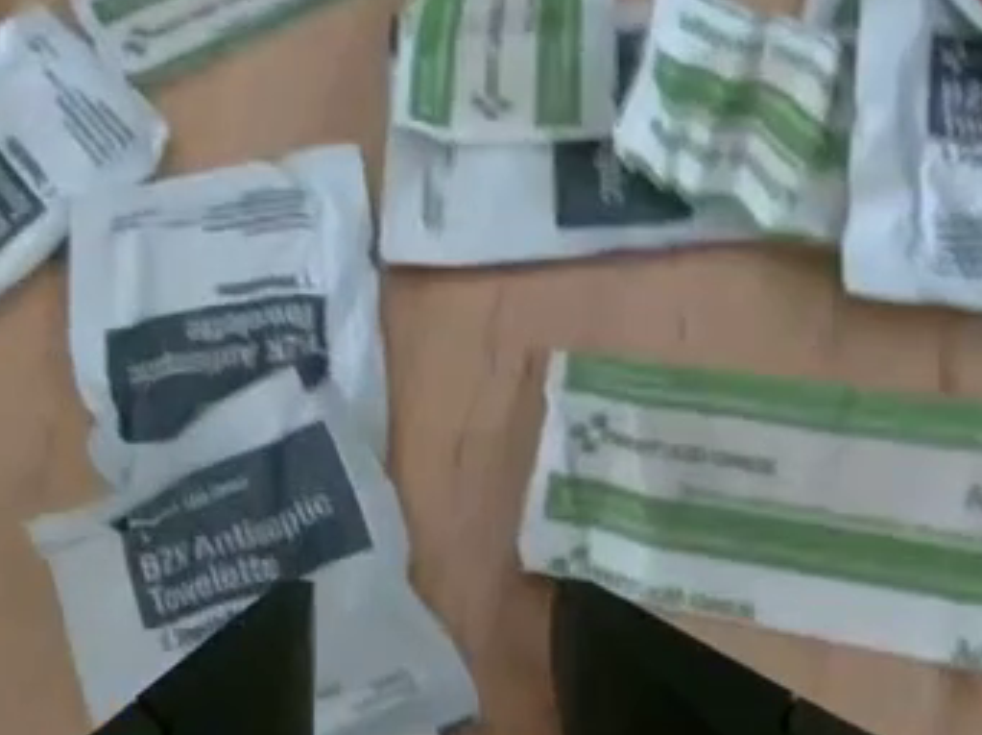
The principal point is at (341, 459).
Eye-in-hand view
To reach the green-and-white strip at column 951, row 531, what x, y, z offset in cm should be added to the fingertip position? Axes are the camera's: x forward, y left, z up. (0.8, -6.5, 0.9)
